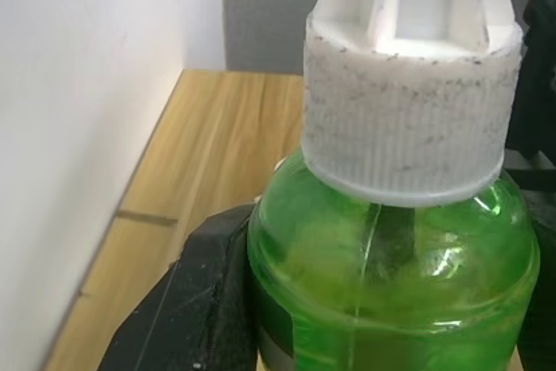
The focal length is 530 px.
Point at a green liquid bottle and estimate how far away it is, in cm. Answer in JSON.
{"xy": [394, 307], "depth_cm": 6.5}
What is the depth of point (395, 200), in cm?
6.1
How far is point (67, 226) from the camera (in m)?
0.317
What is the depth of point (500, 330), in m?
0.069
